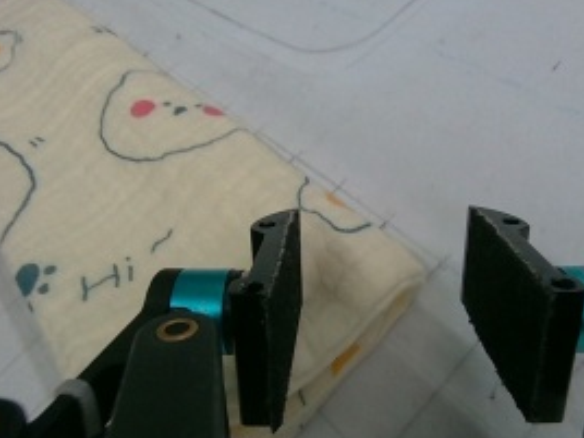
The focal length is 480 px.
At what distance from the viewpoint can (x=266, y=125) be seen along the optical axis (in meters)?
0.16

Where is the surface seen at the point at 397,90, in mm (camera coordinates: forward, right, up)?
(152, 34, 42)

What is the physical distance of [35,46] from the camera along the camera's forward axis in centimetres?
20.0

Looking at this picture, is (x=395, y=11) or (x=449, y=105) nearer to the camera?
(x=449, y=105)

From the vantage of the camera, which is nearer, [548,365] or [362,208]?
[548,365]

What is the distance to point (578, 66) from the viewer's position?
0.13 meters

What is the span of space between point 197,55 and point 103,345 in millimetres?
129

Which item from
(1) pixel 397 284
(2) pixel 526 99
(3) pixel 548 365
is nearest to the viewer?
(3) pixel 548 365

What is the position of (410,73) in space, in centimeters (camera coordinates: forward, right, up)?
(15.3, 3.9, 4.8)

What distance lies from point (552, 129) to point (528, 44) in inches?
1.36

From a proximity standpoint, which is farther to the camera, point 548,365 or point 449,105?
point 449,105

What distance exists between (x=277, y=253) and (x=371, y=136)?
0.08 metres

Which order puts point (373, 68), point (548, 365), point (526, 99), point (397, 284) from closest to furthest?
point (548, 365)
point (397, 284)
point (526, 99)
point (373, 68)

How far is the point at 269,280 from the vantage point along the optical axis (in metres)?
0.07

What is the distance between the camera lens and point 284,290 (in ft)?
0.25

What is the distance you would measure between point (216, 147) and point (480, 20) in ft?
0.33

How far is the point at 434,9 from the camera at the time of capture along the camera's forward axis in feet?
0.54

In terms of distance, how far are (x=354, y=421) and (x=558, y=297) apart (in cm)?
6.1

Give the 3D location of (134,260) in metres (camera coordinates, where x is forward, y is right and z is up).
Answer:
(0.118, -0.038, -0.010)

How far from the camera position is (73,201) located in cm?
14.3

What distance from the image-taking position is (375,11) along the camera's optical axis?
0.17 meters

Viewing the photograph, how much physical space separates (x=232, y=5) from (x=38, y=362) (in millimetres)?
154

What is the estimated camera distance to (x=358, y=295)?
0.10 metres
